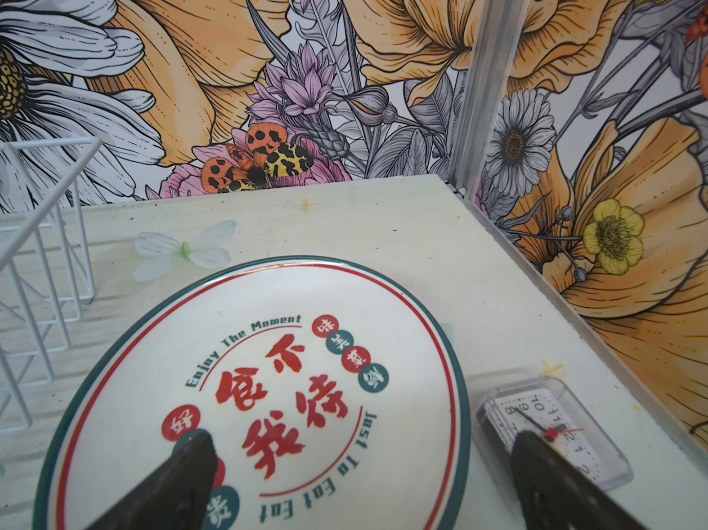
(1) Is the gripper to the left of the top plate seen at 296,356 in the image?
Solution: no
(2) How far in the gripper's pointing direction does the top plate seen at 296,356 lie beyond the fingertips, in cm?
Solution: approx. 8.9 centimeters
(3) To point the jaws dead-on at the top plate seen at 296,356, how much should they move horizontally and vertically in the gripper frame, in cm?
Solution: left by 4.1 centimeters; down by 4.2 centimeters
